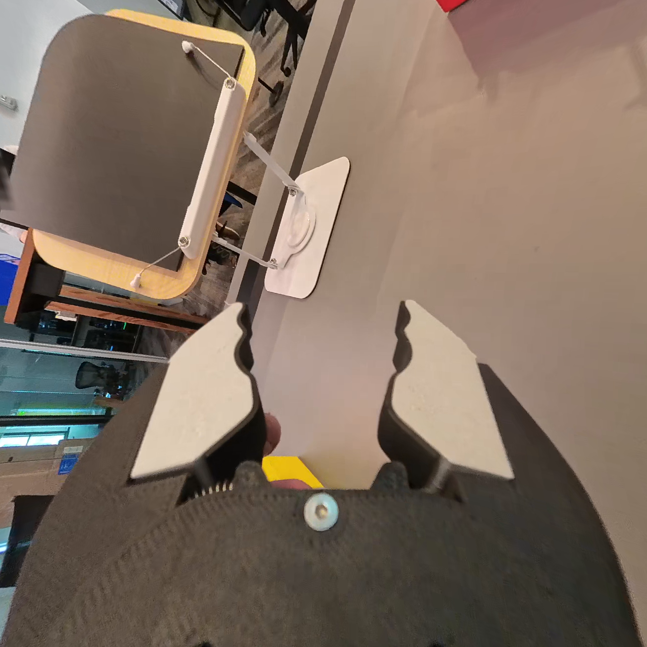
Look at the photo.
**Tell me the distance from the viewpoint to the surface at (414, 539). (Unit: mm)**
approximately 46 mm

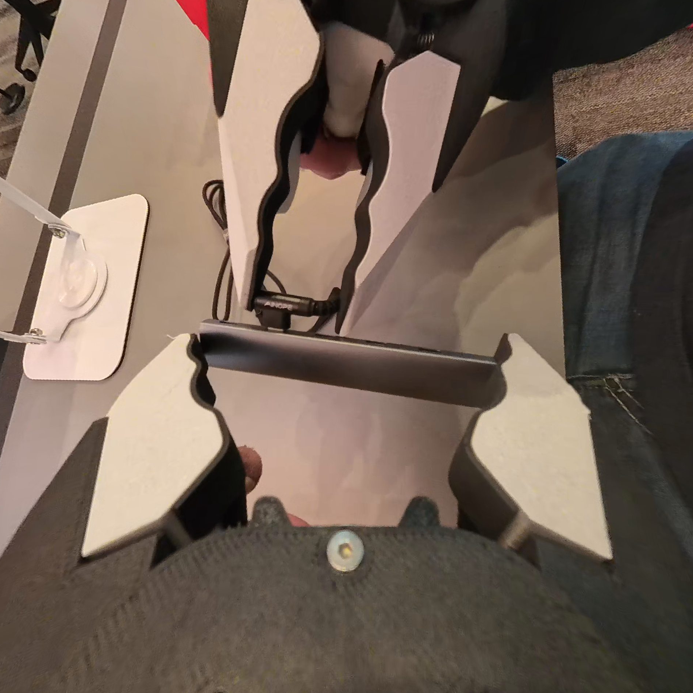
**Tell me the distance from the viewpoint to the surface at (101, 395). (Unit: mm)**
approximately 320 mm

